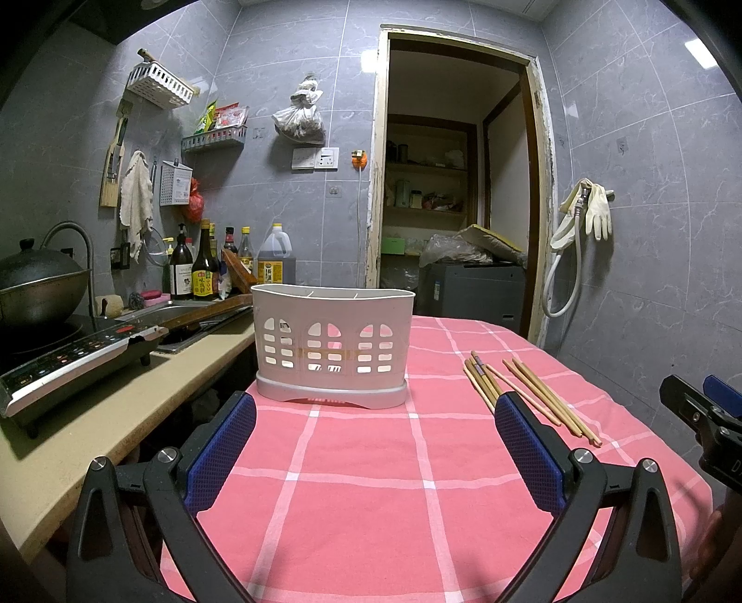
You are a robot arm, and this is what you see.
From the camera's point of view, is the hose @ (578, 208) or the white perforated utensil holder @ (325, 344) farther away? the hose
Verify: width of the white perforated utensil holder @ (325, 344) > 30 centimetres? no
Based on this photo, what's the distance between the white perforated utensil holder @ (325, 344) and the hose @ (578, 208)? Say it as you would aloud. one hundred three centimetres
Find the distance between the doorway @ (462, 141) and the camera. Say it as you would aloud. two hundred six centimetres
